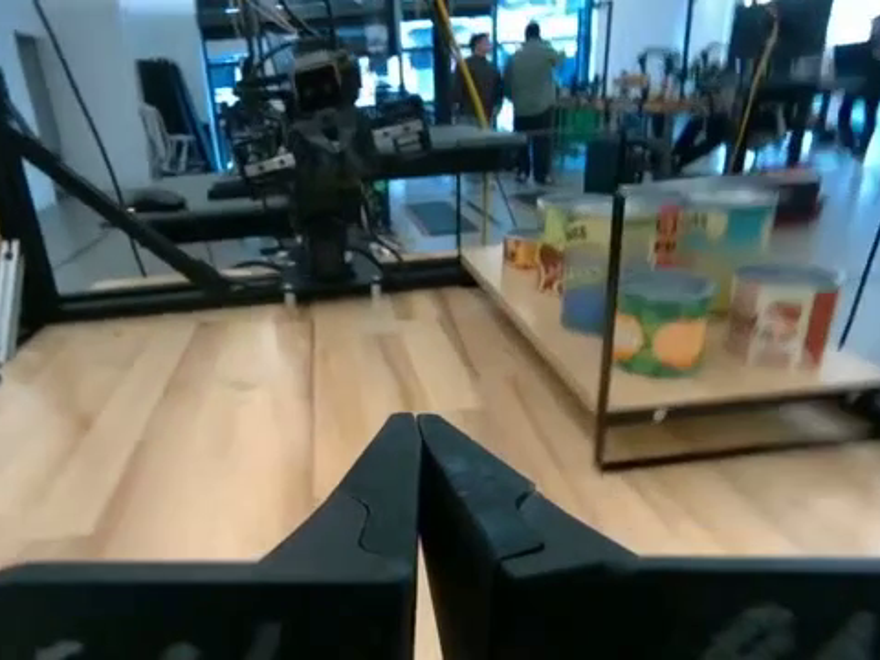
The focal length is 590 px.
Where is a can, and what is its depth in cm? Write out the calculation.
Location: (781, 292)
Endpoints: (779, 367), (787, 265)
Span in the image = sqrt((787 - 779)^2 + (367 - 265)^2) = 102 px
Physical span: about 7.3 cm
Depth = focal length * physical span / span in the image = 590 * 7.3 / 102 = 42.2 cm
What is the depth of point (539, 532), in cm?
6.3
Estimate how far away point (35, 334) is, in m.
0.700
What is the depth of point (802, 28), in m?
3.733
